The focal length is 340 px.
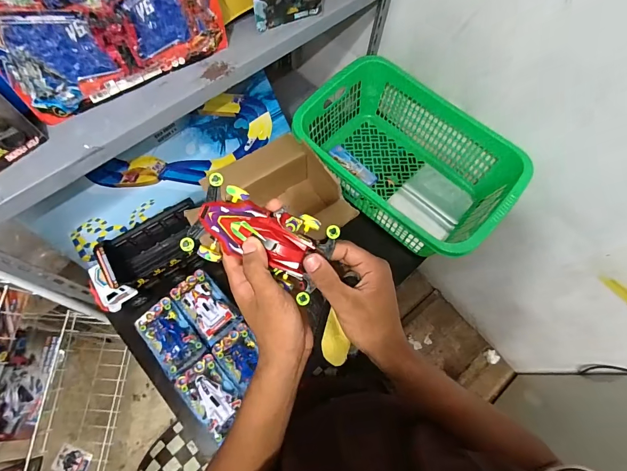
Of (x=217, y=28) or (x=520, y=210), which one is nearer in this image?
(x=217, y=28)

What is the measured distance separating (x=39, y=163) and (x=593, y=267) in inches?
50.84

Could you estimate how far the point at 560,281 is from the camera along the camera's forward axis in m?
1.075

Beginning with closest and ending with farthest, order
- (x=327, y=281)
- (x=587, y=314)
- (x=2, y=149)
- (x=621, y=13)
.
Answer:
(x=327, y=281) → (x=2, y=149) → (x=621, y=13) → (x=587, y=314)

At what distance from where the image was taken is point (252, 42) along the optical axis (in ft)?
2.206

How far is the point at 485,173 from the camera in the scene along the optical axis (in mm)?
965

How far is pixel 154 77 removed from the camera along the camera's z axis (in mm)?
619

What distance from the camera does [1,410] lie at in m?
0.743

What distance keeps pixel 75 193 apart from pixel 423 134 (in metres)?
0.954

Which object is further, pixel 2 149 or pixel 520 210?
pixel 520 210

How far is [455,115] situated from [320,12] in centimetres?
43.7

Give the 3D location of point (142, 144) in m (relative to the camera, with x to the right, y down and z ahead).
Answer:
(-0.432, -0.228, 0.850)

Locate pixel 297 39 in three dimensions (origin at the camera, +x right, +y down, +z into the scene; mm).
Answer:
(-33, -411, 711)

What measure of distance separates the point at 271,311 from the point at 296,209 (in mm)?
750

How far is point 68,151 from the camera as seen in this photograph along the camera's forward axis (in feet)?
1.847

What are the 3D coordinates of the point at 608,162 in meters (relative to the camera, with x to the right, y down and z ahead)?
(0.681, -0.169, 0.780)

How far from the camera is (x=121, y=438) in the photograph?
1.407 m

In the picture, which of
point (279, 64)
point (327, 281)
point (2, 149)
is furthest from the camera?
point (279, 64)

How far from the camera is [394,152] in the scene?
1055 millimetres

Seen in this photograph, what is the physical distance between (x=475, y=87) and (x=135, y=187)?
37.52 inches

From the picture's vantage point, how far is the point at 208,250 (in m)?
0.338

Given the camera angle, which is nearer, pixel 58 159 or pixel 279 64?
pixel 58 159
